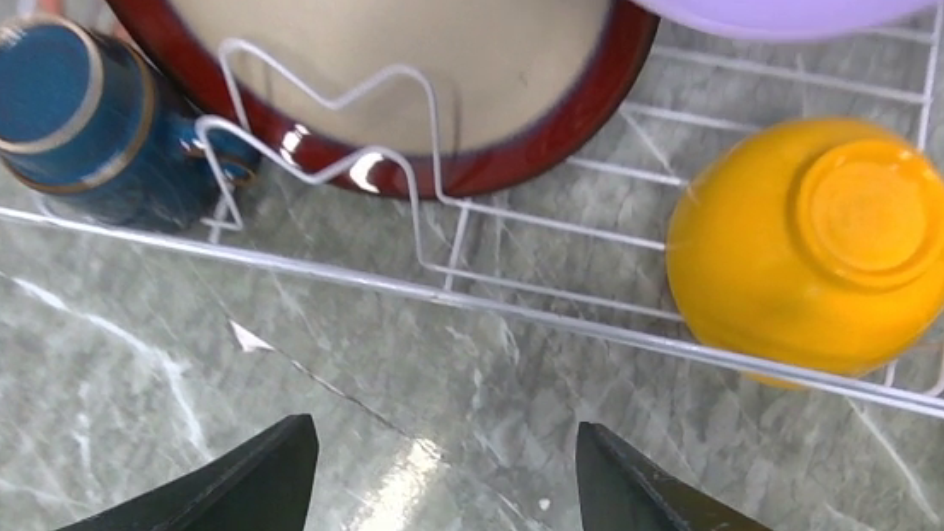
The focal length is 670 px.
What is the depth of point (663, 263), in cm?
31.3
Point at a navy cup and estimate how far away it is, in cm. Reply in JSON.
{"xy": [75, 113], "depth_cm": 22.4}
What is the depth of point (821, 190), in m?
0.23
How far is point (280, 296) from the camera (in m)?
0.32
